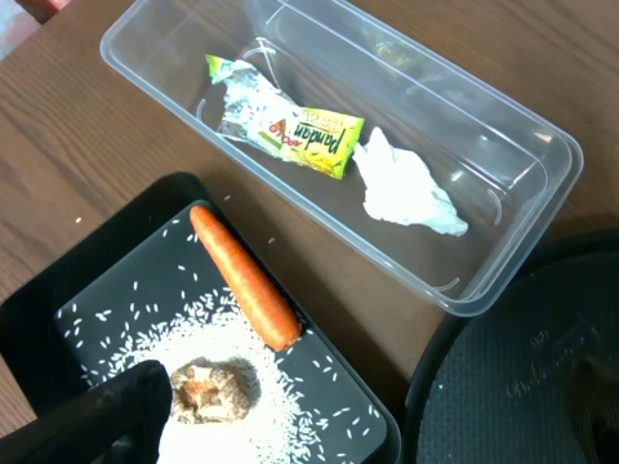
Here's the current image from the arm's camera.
need width of the carrot located at <263, 304>
=> Around 25 mm, I'd say.
Depth of the carrot located at <263, 304> from the viewer?
=> That's 307 mm.
Distance of the black tray located at <116, 253> from the lens?
=> The black tray located at <116, 253> sits about 340 mm away.
how far between the black tray located at <116, 253> and the white tissue located at <406, 200>
=> They're about 239 mm apart.
